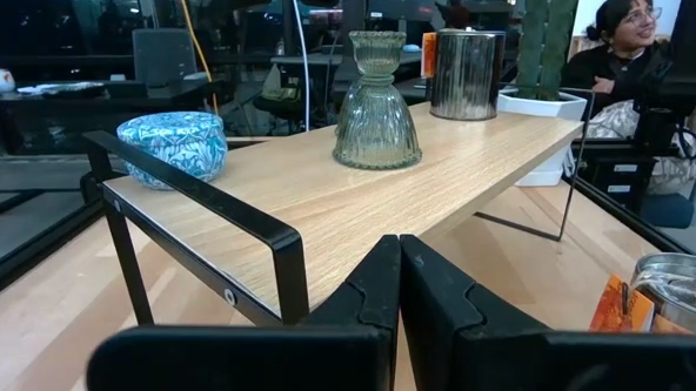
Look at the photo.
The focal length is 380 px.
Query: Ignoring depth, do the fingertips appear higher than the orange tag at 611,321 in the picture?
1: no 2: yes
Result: 2
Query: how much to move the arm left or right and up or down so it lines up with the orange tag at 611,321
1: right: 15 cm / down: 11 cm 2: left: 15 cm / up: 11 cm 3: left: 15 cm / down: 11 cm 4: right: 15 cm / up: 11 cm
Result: 1
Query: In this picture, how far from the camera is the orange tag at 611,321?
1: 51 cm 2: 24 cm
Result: 2
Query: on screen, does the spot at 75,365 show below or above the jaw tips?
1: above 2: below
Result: 2
